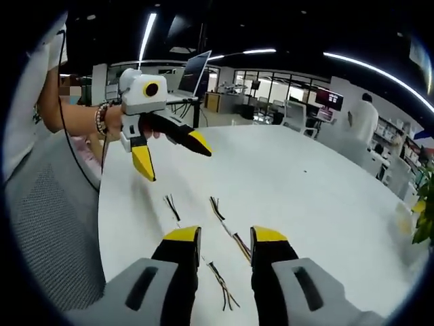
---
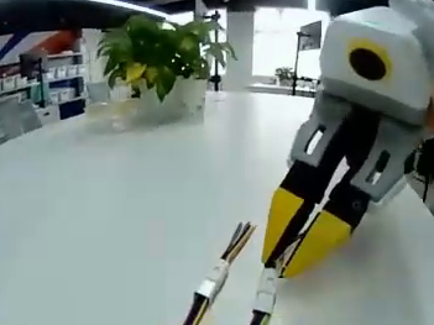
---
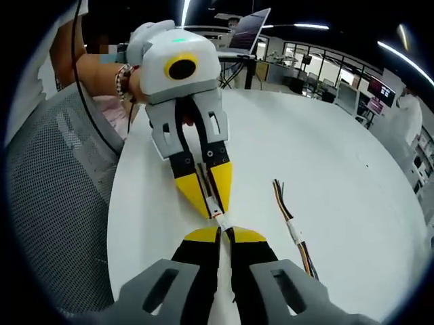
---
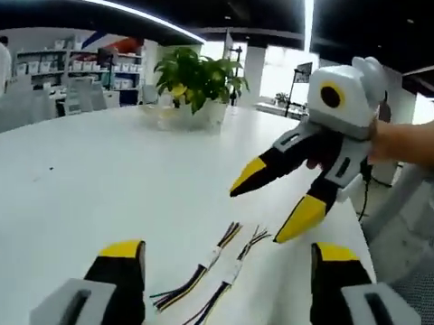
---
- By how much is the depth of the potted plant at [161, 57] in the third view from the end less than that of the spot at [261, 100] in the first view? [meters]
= 4.40
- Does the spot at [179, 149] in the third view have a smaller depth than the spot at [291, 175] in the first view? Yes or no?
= Yes
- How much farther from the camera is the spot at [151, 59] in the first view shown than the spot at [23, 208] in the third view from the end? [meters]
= 3.81
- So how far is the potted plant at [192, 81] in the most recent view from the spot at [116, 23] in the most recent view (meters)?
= 5.41
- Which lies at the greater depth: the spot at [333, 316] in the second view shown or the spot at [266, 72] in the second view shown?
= spot at [266, 72] in the second view shown
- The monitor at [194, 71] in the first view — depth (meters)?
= 0.63
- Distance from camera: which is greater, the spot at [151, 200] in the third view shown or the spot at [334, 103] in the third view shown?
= spot at [334, 103] in the third view shown
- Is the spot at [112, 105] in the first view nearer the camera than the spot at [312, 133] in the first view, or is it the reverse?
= spot at [112, 105] in the first view
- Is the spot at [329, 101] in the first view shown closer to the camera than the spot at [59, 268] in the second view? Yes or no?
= No
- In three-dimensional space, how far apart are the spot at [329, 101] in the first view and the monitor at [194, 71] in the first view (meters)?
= 3.04
